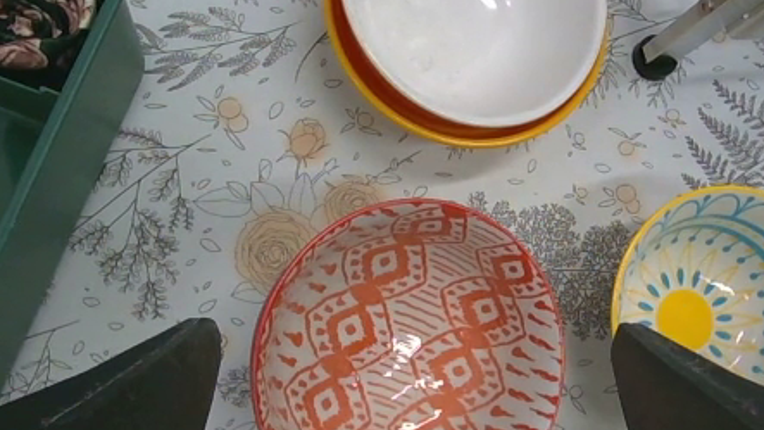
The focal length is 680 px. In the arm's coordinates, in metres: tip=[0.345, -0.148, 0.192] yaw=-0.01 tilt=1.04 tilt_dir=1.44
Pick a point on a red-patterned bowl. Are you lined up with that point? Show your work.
Red-patterned bowl: at (409, 353)
Where the gripper would land if lowered vertically: (352, 346)
Gap right in the image: about 0.024 m
Gap up in the image: about -0.003 m
Image right, in the arm's axes = (cos(yaw), sin(yaw)) = (cos(-0.01), sin(-0.01)) = (1.000, -0.010)
Image up, in the arm's axes = (-sin(yaw), cos(yaw)) = (0.010, 1.000)
Move = gap right * image right + gap up * image up = 0.024 * (1.000, -0.010) + (-0.003) * (0.010, 1.000) = (0.024, -0.003) m
Target = tip + move = (0.345, -0.148) + (0.024, -0.003) = (0.369, -0.151) m
Distance to move = sqrt(0.024^2 + (-0.003)^2) = 0.024 m
Lined up (within 0.02 m)? 0.024 >= 0.02, so no
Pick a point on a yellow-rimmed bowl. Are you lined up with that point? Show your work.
Yellow-rimmed bowl: at (732, 273)
Where the gripper would land if lowered vertically: (352, 346)
Gap right in the image: about 0.194 m
Gap up in the image: about 0.038 m
Image right, in the arm's axes = (cos(yaw), sin(yaw)) = (cos(-0.01), sin(-0.01)) = (1.000, -0.010)
Image up, in the arm's axes = (-sin(yaw), cos(yaw)) = (0.010, 1.000)
Move = gap right * image right + gap up * image up = 0.194 * (1.000, -0.010) + 0.038 * (0.010, 1.000) = (0.194, 0.036) m
Target = tip + move = (0.345, -0.148) + (0.194, 0.036) = (0.539, -0.112) m
Distance to move = sqrt(0.194^2 + 0.036^2) = 0.197 m
Lined up (within 0.02 m)? 0.197 >= 0.02, so no
